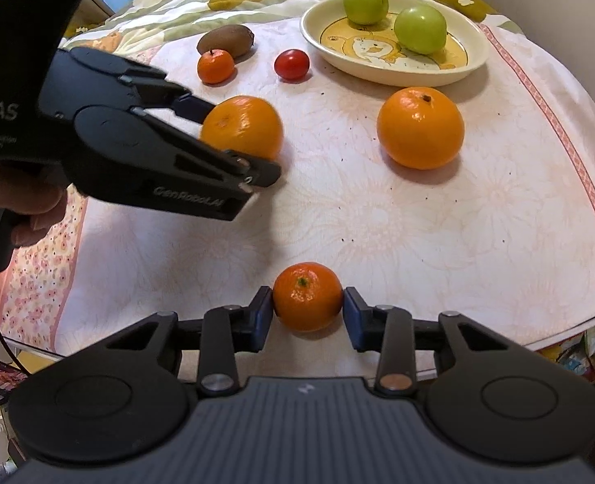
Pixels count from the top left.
Prompt: is the surface at (x=297, y=351) behind the surface at (x=475, y=196) depth-wise
Return JSON.
Response: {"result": false}

Prompt: From where this photo was taken, how far away is the surface at (x=298, y=364)? Measure in centimetres. Return JSON.
Response: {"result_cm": 16.4}

Prompt: Tell me how far into the scene the surface at (x=172, y=292) sits, measured from the camera. Measure in centimetres. Return JSON.
Response: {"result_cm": 18.9}

Prompt: Is the surface at (x=456, y=112) located more distant from the camera compared to the surface at (x=548, y=107)? Return JSON.
Response: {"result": false}

